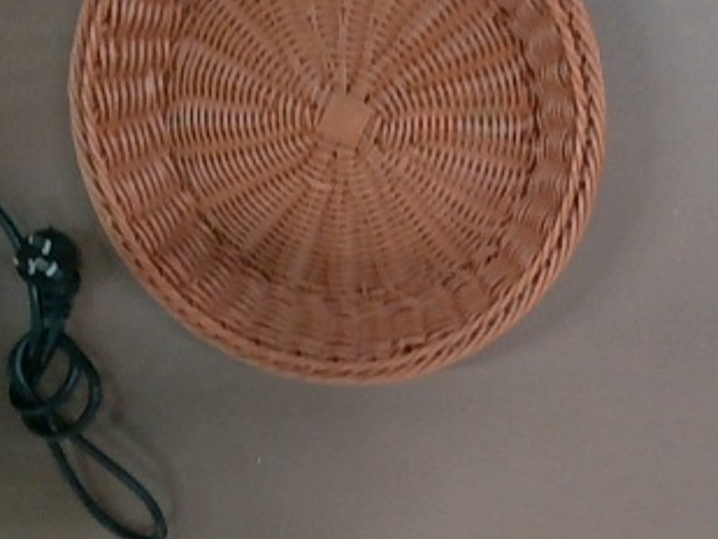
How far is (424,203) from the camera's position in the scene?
1.774 feet

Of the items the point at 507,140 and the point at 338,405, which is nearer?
the point at 507,140

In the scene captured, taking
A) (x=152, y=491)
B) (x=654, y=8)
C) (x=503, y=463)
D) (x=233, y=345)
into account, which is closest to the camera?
(x=654, y=8)

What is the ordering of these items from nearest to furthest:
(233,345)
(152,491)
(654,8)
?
(654,8), (233,345), (152,491)

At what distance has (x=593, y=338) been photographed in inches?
21.84

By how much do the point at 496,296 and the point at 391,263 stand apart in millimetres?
74

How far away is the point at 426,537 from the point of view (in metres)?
0.61

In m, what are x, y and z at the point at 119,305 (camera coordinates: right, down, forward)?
(-0.153, 0.025, 0.612)

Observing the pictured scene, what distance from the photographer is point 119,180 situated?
1.781 feet

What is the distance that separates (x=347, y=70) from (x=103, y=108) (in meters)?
0.14

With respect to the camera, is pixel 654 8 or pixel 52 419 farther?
pixel 52 419

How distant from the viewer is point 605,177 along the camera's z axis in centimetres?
53.0

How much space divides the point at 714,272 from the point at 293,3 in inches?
11.50

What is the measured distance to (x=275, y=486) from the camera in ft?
2.05

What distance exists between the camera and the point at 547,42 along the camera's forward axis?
1.589 feet

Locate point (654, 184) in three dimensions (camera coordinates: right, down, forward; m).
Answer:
(0.176, -0.051, 0.526)

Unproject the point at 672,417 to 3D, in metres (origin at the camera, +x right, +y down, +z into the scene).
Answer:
(0.202, 0.095, 0.557)

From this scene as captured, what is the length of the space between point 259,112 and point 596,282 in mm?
225

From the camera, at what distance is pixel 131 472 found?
64.4 centimetres

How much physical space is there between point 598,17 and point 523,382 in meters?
0.23

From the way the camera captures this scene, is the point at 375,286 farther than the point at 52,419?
No

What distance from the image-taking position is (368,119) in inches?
20.99

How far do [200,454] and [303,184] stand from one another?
0.678ft
